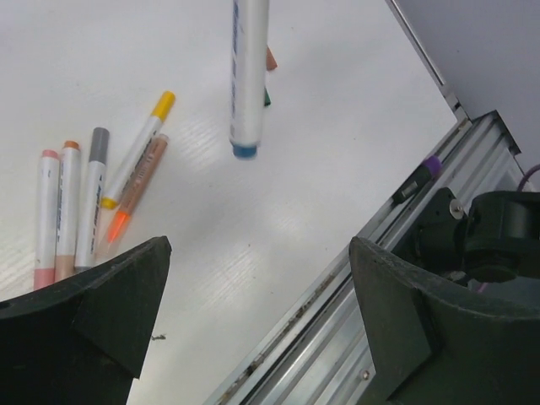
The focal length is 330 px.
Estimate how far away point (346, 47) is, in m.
0.44
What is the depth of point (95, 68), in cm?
28.9
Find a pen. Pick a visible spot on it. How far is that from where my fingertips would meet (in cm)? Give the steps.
Where the fingertips would meet: pixel (259, 243), depth ≈ 14.9 cm
Pen: pixel (116, 186), depth ≈ 27.4 cm
Ahead = object depth - fingertip depth = 27.4 - 14.9 = 12.5 cm
Right of the fingertips ≈ -12.4 cm
Down from the fingertips ≈ -3.4 cm
Total distance = √(ahead² + right² + down²) = √(12.5² + (-12.4)² + (-3.4)²) = 17.9 cm
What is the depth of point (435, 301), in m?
0.08
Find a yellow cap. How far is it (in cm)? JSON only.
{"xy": [165, 103], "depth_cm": 30.5}
